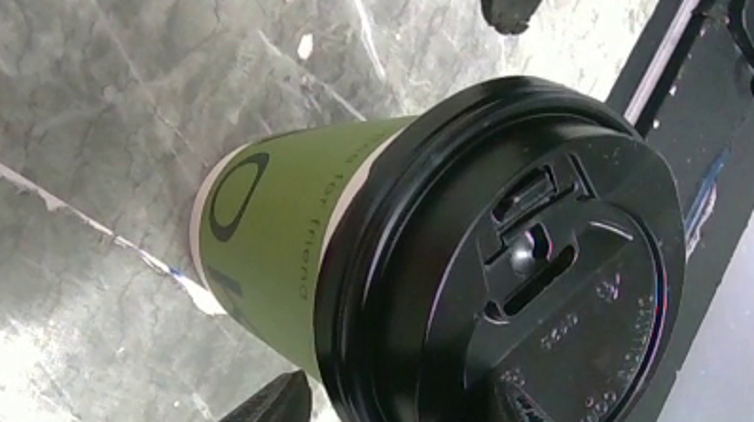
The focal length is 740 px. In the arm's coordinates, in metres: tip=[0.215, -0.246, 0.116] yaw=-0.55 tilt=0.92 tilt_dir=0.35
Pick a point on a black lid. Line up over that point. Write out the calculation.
Black lid: at (510, 241)
Spot straight below the gripper: (396, 395)
Gap right in the image ~ 0.011 m
Gap up in the image ~ 0.031 m
Image right, in the arm's axes = (cos(yaw), sin(yaw)) = (cos(-0.55), sin(-0.55)) = (0.853, -0.523)
Image up, in the arm's axes = (-sin(yaw), cos(yaw)) = (0.523, 0.853)
Move = gap right * image right + gap up * image up = 0.011 * (0.853, -0.523) + 0.031 * (0.523, 0.853) = (0.026, 0.021) m
Goal = tip + move = (0.215, -0.246) + (0.026, 0.021) = (0.241, -0.225) m
Length of the move = sqrt(0.026**2 + 0.021**2) = 0.033 m
Lined up to begin with (within 0.02 m)? 0.033 >= 0.02, so no
